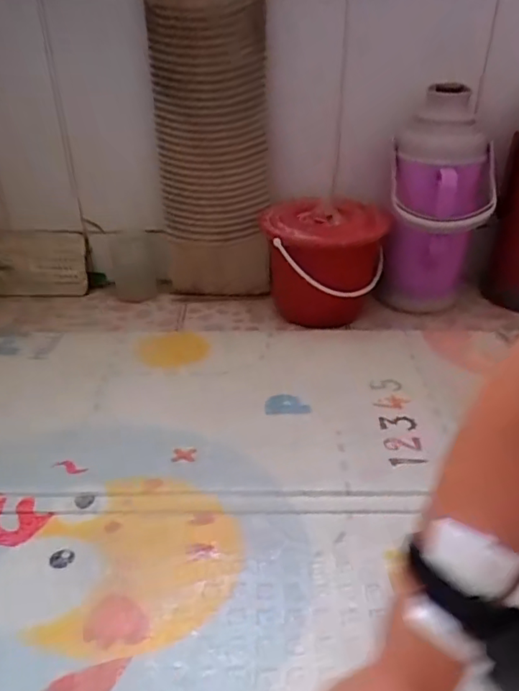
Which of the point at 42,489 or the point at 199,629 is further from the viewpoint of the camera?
the point at 42,489

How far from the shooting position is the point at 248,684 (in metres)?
0.436

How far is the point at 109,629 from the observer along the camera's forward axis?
48.2cm

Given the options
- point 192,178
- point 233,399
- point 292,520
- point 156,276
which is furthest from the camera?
point 156,276

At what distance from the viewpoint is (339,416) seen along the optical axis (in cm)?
74.0

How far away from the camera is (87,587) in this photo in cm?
52.0

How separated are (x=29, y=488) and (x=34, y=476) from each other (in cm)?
2.0

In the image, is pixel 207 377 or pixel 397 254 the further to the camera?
pixel 397 254

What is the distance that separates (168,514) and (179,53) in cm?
51.7

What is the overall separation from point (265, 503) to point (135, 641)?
19.7 cm

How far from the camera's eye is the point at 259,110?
981 millimetres

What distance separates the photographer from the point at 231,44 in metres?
0.750

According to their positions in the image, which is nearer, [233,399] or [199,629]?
[199,629]

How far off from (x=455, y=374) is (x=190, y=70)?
0.598m

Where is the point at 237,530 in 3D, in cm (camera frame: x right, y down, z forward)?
(-2.4, 19.9, 57.2)

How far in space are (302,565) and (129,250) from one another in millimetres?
827

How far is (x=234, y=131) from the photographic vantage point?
0.957 m

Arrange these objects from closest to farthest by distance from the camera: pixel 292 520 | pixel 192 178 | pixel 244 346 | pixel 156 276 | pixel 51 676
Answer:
pixel 51 676, pixel 292 520, pixel 244 346, pixel 192 178, pixel 156 276

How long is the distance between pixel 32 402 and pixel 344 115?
75.1 centimetres

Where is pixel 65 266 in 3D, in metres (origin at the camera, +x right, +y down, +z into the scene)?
(-0.420, -0.170, 1.146)

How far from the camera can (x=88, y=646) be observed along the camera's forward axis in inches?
18.45

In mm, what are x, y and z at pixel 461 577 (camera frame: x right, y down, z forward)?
(122, 141, 322)

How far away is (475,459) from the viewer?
1.083 feet
